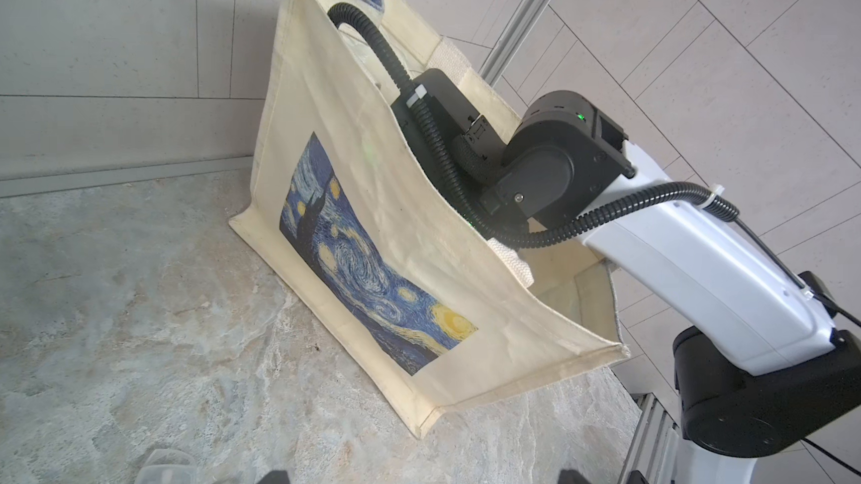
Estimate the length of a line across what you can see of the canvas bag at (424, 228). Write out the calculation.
Actual size ≈ 34.3 cm
Edge pixels: (272, 55), (557, 380)
Size in the image = √((557 - 272)² + (380 - 55)²) = 432 px
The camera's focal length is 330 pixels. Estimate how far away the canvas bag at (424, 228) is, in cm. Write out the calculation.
Distance = focal length · actual size / size in the image = 330 · 34.3 / 432 = 26.2 cm
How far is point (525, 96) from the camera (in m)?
0.682
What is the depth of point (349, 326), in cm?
40.6
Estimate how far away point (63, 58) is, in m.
0.314
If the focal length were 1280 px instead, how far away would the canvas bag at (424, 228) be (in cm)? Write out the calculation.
Distance = focal length · actual size / size in the image = 1280 · 34.3 / 432 = 101.6 cm
